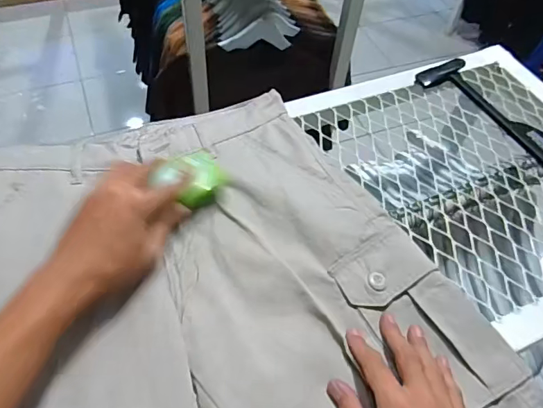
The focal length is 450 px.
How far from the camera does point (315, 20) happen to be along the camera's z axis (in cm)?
116.3

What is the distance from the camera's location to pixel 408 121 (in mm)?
611

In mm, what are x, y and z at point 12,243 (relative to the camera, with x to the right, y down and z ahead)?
(-276, 41, 479)

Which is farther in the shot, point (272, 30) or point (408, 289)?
point (272, 30)

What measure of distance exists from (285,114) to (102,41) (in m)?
2.084

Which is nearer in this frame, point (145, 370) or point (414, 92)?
point (145, 370)

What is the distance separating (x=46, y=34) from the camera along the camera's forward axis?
231.6 cm

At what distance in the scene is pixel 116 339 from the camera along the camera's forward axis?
0.408 meters

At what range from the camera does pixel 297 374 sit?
0.411m

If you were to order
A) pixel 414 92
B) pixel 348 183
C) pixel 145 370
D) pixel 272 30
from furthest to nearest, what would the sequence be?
pixel 272 30, pixel 414 92, pixel 348 183, pixel 145 370

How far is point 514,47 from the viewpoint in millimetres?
2138

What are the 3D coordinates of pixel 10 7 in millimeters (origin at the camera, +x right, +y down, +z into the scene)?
(-1344, -1009, 2206)

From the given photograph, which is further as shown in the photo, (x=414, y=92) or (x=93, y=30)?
(x=93, y=30)

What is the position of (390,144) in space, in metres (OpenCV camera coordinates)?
(0.158, -0.079, 0.585)

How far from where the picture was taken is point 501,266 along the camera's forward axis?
0.488m

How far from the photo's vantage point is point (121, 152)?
0.529m

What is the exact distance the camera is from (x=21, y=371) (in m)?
0.338

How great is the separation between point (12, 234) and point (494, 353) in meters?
0.497

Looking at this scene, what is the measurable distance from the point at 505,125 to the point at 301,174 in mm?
296

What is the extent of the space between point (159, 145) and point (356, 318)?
30.3 centimetres

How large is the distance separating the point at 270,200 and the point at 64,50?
223.3cm

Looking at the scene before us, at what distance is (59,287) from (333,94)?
44.0 centimetres

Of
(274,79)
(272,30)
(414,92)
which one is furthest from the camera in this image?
(274,79)
